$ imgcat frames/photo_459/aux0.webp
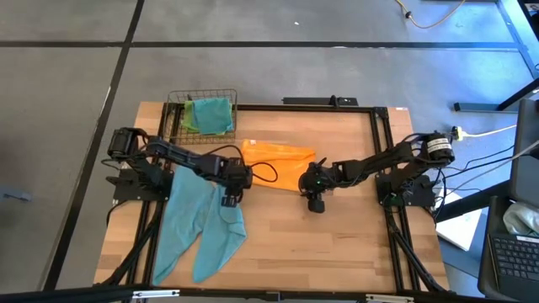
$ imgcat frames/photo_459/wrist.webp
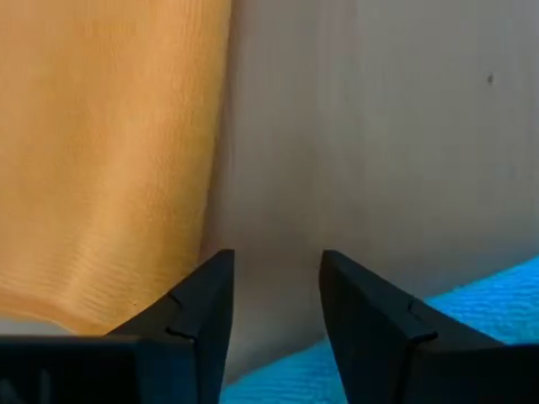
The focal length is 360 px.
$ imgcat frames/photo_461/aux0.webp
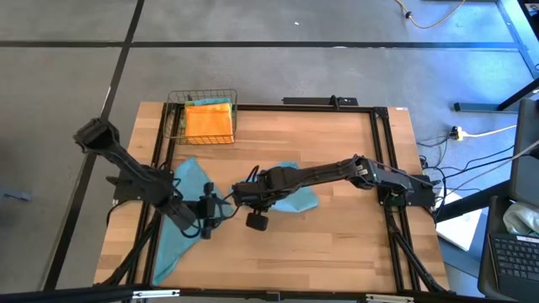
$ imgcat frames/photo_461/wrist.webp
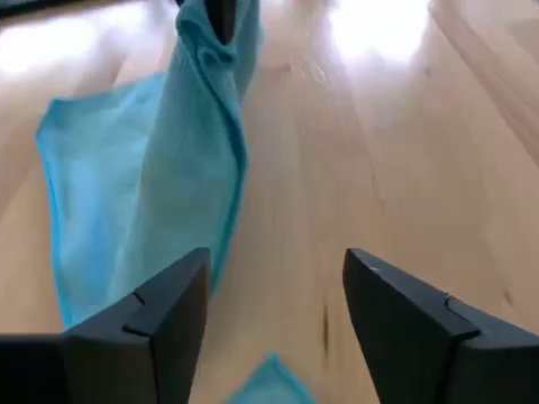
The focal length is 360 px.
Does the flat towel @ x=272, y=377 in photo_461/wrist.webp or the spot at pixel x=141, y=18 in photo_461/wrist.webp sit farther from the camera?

The spot at pixel x=141, y=18 in photo_461/wrist.webp.

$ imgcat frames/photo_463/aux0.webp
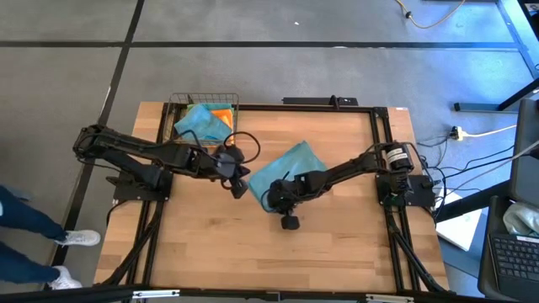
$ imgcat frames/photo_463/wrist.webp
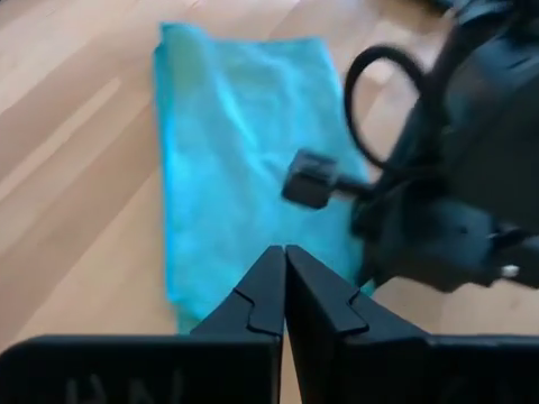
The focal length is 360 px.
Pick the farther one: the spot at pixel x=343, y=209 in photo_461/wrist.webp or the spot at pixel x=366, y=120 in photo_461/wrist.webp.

The spot at pixel x=366, y=120 in photo_461/wrist.webp.

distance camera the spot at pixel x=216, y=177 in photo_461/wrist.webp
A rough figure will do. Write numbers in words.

One hundred seventy-two millimetres.

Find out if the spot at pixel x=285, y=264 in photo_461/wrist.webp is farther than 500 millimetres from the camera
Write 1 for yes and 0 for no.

0

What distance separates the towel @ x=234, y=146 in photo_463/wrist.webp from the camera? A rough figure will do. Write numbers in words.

Three hundred forty-three millimetres.

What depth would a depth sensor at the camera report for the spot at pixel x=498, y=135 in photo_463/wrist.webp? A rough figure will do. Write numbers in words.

One hundred forty-two millimetres.

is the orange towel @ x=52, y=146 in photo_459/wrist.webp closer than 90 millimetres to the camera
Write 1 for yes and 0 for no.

0

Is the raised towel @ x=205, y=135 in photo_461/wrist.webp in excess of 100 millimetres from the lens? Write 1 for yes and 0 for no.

1

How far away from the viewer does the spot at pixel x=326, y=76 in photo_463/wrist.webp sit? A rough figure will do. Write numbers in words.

Four hundred ten millimetres.

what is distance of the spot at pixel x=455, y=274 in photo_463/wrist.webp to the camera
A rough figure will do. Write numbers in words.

Two hundred seven millimetres.

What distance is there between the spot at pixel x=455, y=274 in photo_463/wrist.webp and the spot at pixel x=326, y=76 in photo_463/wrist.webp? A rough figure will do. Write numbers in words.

Two hundred seventy-four millimetres.

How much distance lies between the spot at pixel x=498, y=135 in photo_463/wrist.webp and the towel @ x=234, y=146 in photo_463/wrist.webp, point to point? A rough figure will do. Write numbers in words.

Two hundred thirty-six millimetres.

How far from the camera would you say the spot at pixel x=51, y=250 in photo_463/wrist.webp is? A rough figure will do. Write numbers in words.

Two hundred sixty-seven millimetres.

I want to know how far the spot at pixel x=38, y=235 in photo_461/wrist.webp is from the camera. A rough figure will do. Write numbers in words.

Two hundred fifty-seven millimetres.

